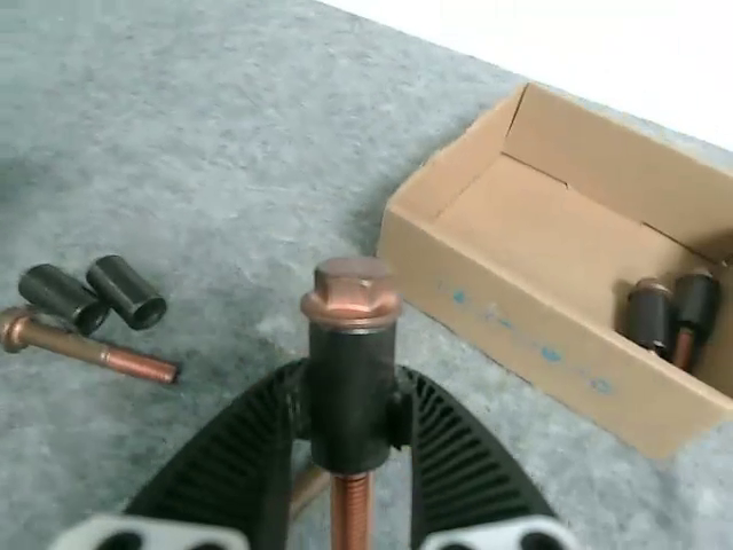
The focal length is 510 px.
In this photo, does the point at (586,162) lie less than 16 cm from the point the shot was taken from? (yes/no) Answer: no
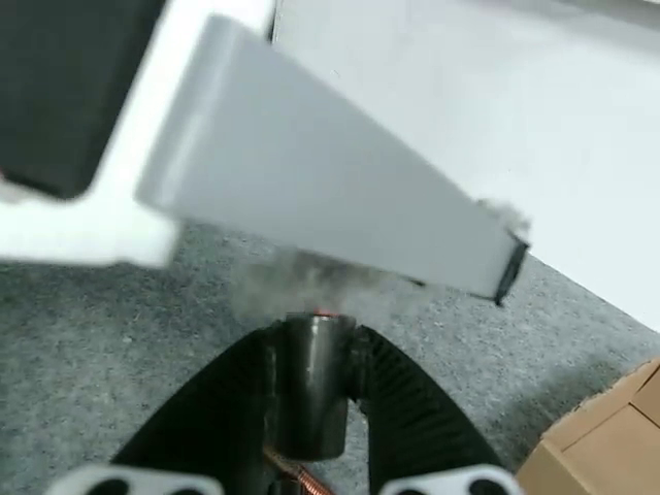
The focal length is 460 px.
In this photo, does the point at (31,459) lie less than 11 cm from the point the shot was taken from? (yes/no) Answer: no
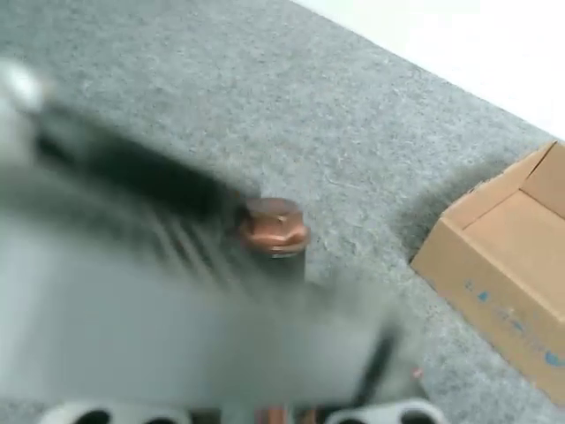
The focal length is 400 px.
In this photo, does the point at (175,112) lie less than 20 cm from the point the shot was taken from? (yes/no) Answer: no
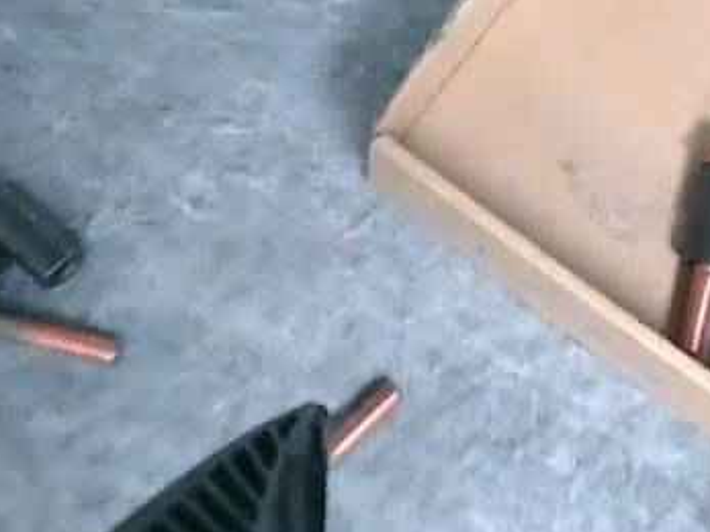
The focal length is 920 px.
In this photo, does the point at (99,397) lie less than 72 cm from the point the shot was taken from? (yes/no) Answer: yes
